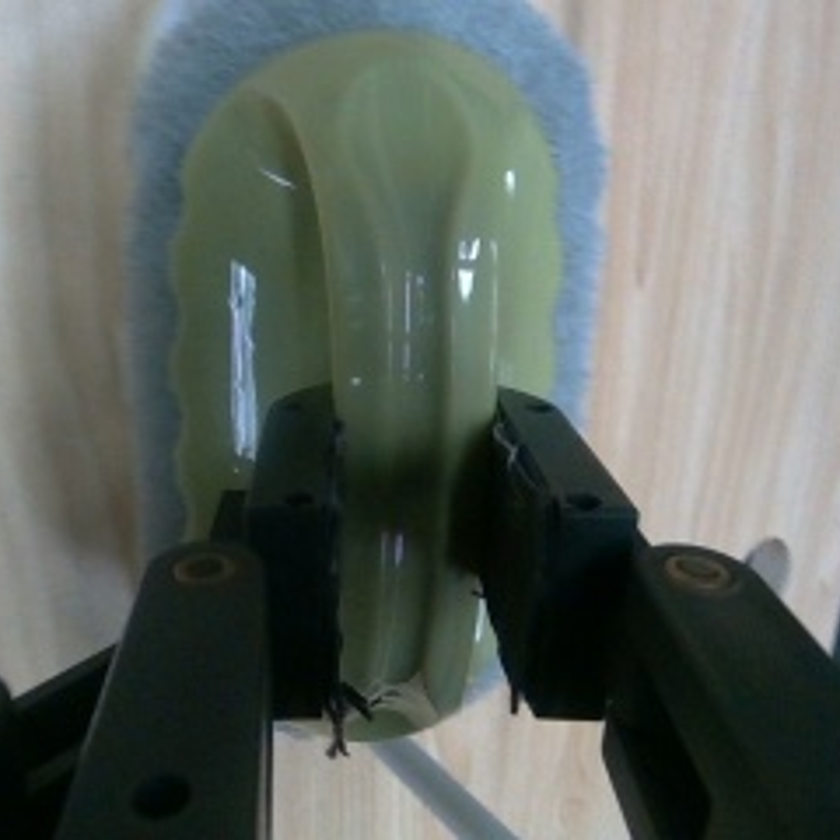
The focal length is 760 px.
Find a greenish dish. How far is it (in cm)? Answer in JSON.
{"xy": [365, 246], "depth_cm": 8.7}
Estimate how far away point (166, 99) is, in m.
0.143
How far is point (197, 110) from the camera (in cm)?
14.2
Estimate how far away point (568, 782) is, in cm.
29.3
